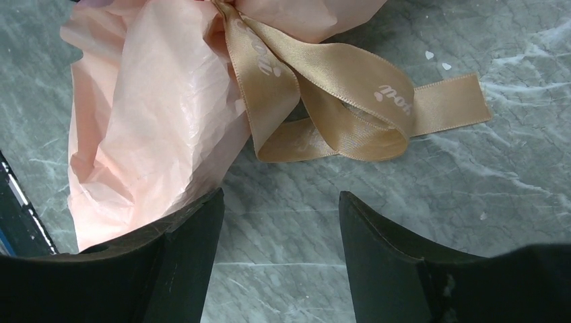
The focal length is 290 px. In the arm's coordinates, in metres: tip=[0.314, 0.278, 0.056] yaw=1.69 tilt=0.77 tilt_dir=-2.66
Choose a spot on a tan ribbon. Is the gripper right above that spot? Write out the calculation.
Tan ribbon: pixel (334, 74)
Spot straight below the gripper: (304, 177)
Offset right in the image ≈ 0.029 m
Offset up in the image ≈ 0.058 m
Image right, in the arm's axes = (cos(yaw), sin(yaw)) = (cos(1.69), sin(1.69)) = (-0.119, 0.993)
Image up, in the arm's axes = (-sin(yaw), cos(yaw)) = (-0.993, -0.119)
Move = offset right × image right + offset up × image up = 0.029 × (-0.119, 0.993) + 0.058 × (-0.993, -0.119) = (-0.061, 0.022) m
Goal = tip + move = (0.314, 0.278) + (-0.061, 0.022) = (0.253, 0.300) m
Distance to move = √((-0.061)² + 0.022²) = 0.065 m
Lined up (within 0.02 m)? 0.065 ≥ 0.02, so no
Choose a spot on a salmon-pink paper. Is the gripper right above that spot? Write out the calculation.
Salmon-pink paper: pixel (159, 130)
Spot straight below the gripper: (304, 177)
Offset right in the image ≈ -0.051 m
Offset up in the image ≈ 0.034 m
Image right, in the arm's axes = (cos(yaw), sin(yaw)) = (cos(1.69), sin(1.69)) = (-0.119, 0.993)
Image up, in the arm's axes = (-sin(yaw), cos(yaw)) = (-0.993, -0.119)
Move = offset right × image right + offset up × image up = -0.051 × (-0.119, 0.993) + 0.034 × (-0.993, -0.119) = (-0.028, -0.055) m
Goal = tip + move = (0.314, 0.278) + (-0.028, -0.055) = (0.286, 0.223) m
Distance to move = √((-0.028)² + (-0.055)²) = 0.062 m
Lined up (within 0.02 m)? 0.062 ≥ 0.02, so no
